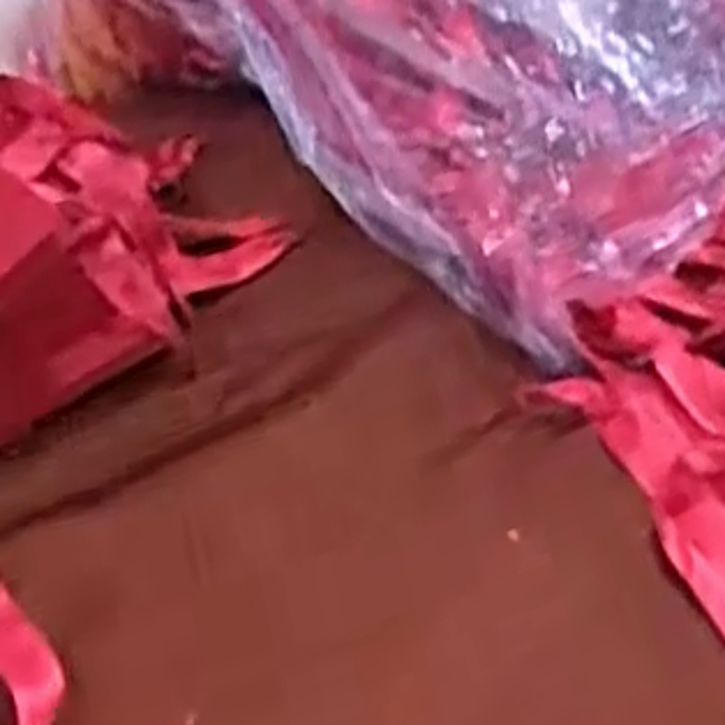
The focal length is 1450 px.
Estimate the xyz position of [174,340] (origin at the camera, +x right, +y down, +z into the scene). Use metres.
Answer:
(-0.080, -0.010, 0.624)

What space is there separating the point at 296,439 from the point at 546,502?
104 millimetres

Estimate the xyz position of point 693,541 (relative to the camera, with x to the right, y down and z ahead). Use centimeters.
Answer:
(12.5, 6.7, 55.1)

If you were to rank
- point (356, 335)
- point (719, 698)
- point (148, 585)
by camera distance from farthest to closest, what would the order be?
point (356, 335)
point (148, 585)
point (719, 698)

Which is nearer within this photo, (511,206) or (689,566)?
(689,566)

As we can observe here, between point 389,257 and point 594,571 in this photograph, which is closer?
point 594,571

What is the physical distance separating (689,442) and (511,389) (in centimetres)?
7.6

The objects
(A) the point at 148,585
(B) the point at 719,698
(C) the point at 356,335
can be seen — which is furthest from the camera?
(C) the point at 356,335

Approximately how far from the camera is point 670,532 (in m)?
0.537

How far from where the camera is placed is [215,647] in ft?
1.847

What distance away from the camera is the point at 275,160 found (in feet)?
2.351

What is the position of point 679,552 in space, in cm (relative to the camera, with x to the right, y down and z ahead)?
(11.7, 7.0, 53.5)

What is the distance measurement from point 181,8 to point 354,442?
11.05 inches

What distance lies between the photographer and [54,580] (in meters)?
0.556

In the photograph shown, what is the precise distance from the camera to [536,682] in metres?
0.520

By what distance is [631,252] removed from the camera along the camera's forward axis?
22.86 inches

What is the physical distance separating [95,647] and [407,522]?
12.6 cm

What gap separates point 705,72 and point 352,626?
0.344 m

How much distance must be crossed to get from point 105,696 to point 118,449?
0.093 meters

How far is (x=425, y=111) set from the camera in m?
0.698

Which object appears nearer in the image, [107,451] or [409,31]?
[107,451]

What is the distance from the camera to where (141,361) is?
0.611m

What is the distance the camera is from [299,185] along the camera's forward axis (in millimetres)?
704
